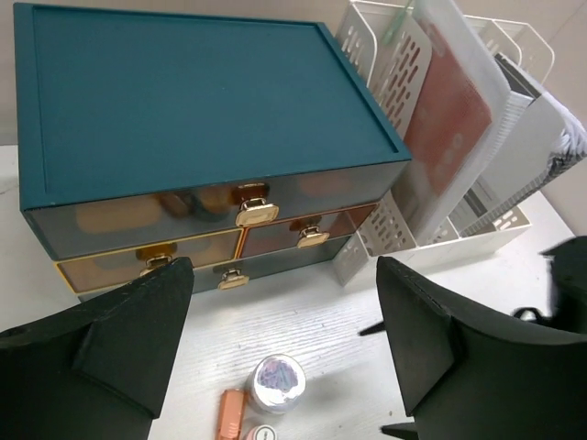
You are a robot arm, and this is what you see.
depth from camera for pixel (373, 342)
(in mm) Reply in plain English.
The depth is 494 mm.
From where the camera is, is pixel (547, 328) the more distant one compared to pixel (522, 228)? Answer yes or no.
No
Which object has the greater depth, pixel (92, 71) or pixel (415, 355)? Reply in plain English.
Pixel (92, 71) is further away.
